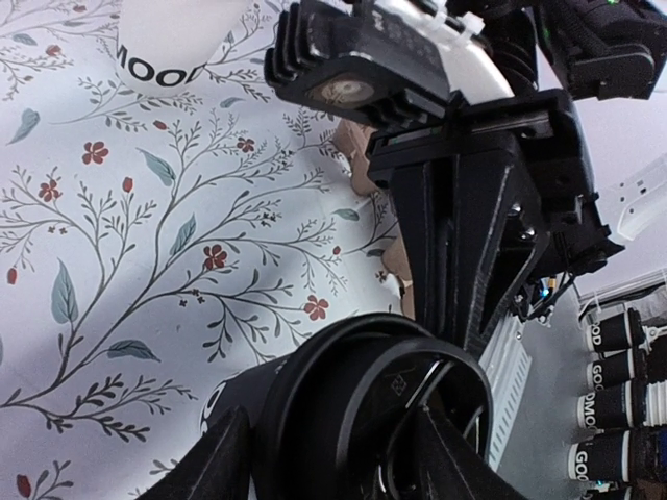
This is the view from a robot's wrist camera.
How much must you move, and which ways, to put your fingers on the white cup at [170, 39]? Answer: Shift 8.9 cm left, 12.1 cm up and 13.0 cm forward.
